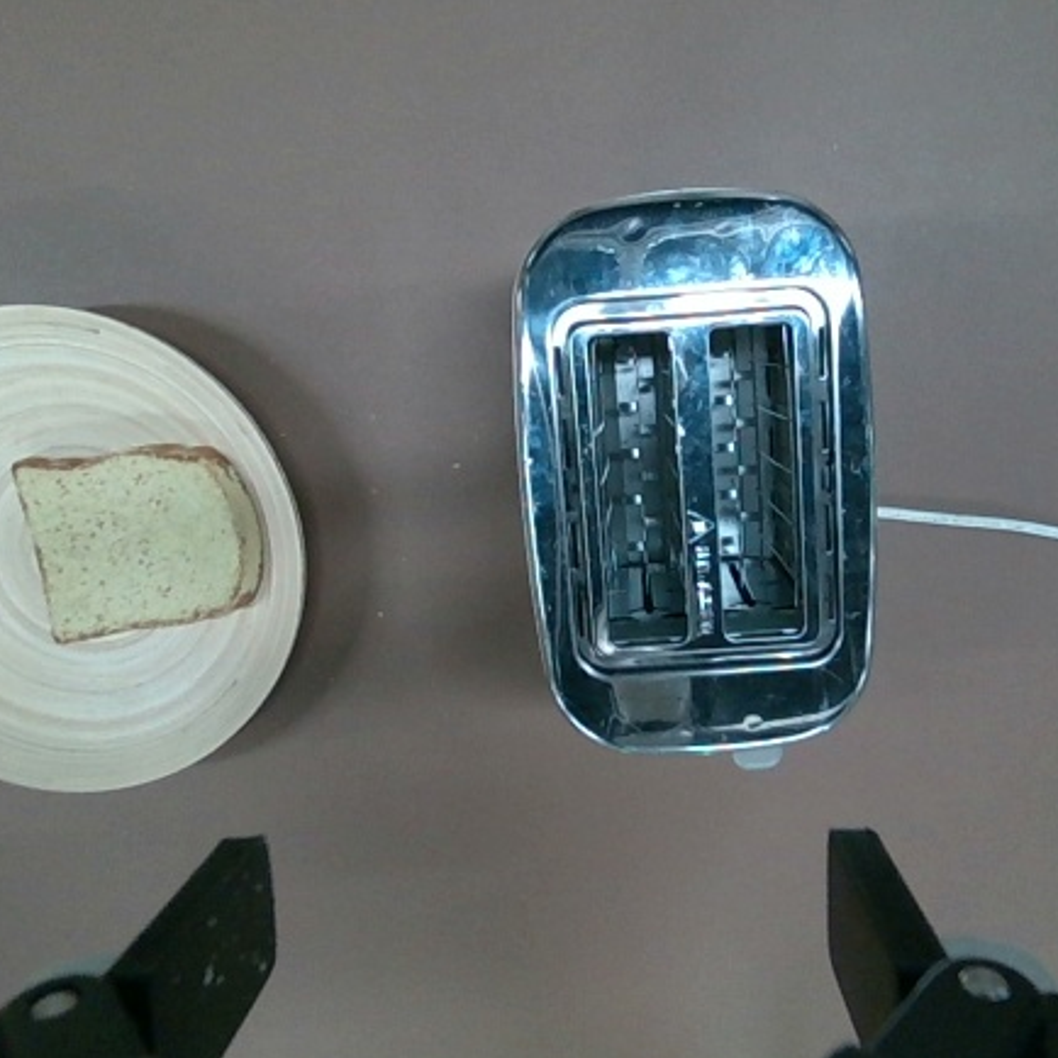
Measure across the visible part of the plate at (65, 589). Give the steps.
Real size ≈ 30.4 cm
Opposite edges: (65, 308), (65, 788)
Size in the image = 788 - 308 = 480 px
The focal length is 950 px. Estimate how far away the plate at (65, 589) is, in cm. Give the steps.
Depth = focal length * real size / size in the image = 950 * 30.4 / 480 = 60.2 cm
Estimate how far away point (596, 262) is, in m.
0.397
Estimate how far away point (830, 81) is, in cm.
55.2
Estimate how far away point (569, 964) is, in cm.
64.8
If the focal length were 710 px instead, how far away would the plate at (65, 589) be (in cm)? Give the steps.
Depth = focal length * real size / size in the image = 710 * 30.4 / 480 = 45.0 cm
